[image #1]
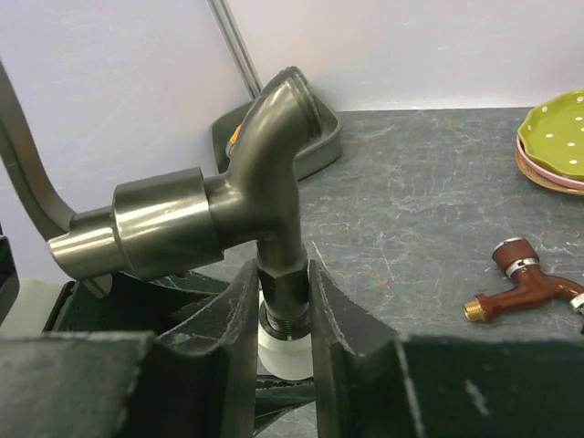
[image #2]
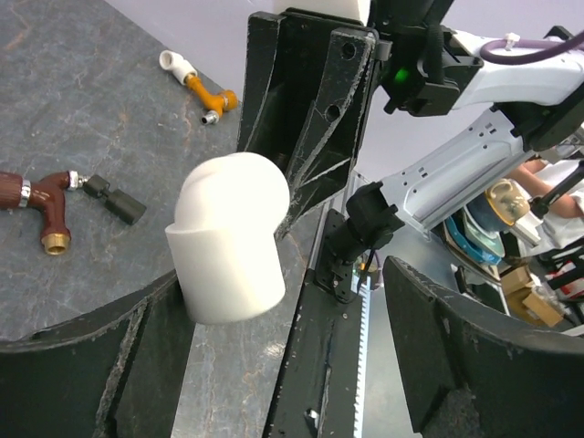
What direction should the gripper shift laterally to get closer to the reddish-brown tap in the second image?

left

